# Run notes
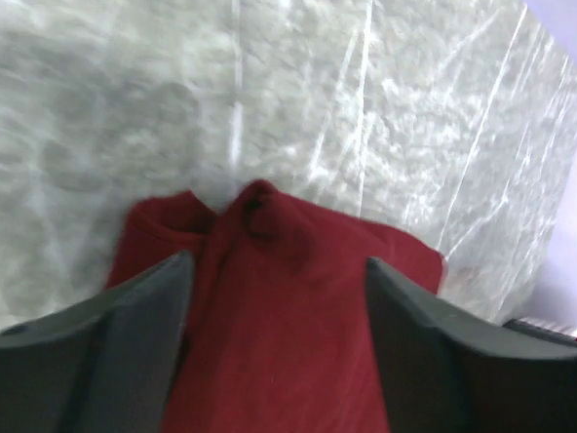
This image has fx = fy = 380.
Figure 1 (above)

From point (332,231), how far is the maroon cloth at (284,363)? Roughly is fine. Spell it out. Nine centimetres
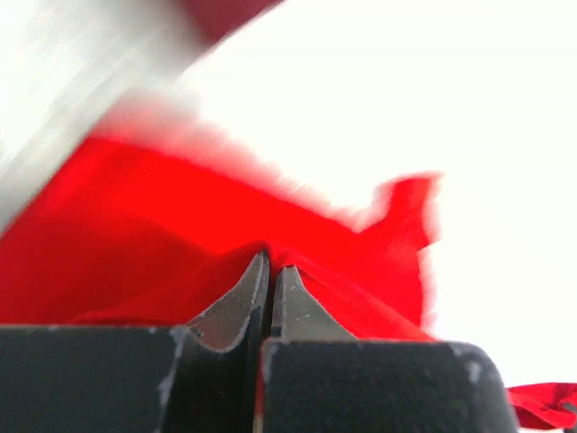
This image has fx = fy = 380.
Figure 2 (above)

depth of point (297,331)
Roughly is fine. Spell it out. Eight centimetres
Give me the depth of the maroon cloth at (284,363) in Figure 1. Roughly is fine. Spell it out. Twenty-four centimetres
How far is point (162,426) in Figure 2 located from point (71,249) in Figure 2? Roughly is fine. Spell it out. Twenty-five centimetres
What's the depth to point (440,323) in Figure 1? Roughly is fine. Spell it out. Eight centimetres
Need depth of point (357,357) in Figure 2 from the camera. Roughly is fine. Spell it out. Three centimetres
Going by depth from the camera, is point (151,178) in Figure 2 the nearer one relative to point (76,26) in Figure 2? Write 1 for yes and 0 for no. 0
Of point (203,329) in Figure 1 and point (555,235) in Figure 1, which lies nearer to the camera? Point (203,329) in Figure 1
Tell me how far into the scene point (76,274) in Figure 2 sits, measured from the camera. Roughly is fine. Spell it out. Twenty-five centimetres
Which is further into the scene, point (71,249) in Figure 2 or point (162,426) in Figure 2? Point (71,249) in Figure 2
